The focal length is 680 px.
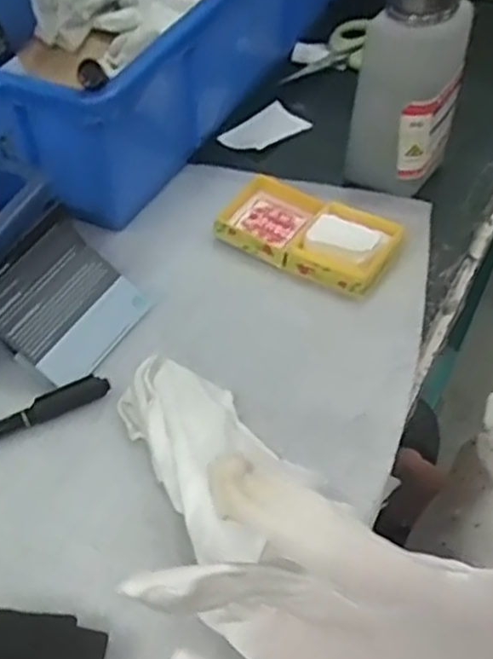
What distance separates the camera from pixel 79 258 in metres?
0.417

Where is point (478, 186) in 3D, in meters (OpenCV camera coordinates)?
(0.153, -0.090, 0.515)

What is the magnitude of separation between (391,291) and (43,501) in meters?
0.240

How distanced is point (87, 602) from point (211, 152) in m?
0.354

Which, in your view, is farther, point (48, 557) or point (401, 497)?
point (401, 497)

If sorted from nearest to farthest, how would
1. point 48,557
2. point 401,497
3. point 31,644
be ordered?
point 31,644
point 48,557
point 401,497

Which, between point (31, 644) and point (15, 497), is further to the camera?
point (15, 497)

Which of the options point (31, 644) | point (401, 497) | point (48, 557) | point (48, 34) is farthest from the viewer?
point (401, 497)

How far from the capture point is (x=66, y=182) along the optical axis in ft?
1.515

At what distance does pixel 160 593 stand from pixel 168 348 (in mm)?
220

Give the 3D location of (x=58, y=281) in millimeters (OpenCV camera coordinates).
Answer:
(-112, -27, 404)

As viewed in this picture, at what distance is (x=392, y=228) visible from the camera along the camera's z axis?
1.493ft

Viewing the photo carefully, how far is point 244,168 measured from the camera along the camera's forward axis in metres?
0.526

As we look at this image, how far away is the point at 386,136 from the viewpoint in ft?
1.566

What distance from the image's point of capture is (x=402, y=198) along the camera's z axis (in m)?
0.490

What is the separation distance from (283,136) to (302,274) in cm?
15.1

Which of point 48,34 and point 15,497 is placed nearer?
point 15,497

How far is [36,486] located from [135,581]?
6.43 inches

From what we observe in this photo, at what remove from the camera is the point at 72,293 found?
408 millimetres

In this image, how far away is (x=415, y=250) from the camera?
0.457 metres

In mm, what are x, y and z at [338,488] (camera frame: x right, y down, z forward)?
(46, 82, 344)

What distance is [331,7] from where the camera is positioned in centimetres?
70.3

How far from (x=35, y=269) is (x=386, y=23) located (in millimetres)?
244
